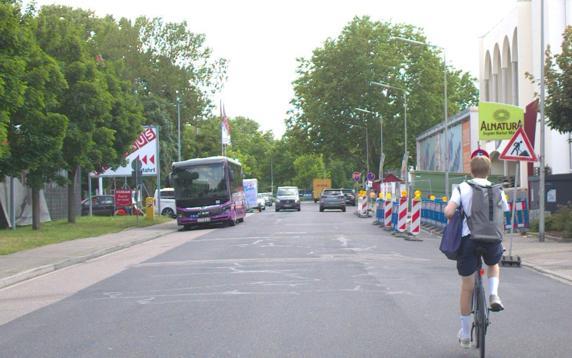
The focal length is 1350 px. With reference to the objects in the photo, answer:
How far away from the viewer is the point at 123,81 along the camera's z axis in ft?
209

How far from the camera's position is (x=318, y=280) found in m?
23.3

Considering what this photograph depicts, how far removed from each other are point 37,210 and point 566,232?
2859 centimetres

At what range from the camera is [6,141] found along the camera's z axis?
3528cm

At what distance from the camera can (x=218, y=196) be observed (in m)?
61.2

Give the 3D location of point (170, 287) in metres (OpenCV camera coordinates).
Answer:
(-1.91, 1.80, 22.41)

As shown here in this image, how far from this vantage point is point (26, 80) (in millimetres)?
35996

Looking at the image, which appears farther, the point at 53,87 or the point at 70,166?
the point at 70,166

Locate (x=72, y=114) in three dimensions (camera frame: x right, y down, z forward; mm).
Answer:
(-8473, -2532, 53479)

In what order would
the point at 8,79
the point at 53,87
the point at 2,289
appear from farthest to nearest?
the point at 53,87, the point at 8,79, the point at 2,289

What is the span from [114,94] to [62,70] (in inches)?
324

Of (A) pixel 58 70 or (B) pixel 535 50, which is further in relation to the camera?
(B) pixel 535 50

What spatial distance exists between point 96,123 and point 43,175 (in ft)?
9.55

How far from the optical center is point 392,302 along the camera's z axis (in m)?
18.6

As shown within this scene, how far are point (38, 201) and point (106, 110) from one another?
32.5 feet

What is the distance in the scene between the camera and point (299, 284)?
22.2 metres

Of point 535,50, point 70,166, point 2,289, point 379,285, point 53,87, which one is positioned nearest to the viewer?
point 379,285

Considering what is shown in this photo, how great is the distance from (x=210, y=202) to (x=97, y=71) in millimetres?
10058

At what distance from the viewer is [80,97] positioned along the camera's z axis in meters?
53.1

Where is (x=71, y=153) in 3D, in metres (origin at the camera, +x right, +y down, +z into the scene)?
(-8.32, -0.97, 52.22)

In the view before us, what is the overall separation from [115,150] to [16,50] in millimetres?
19419

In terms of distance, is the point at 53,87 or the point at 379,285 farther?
the point at 53,87

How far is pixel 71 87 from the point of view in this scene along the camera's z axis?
46.6 metres
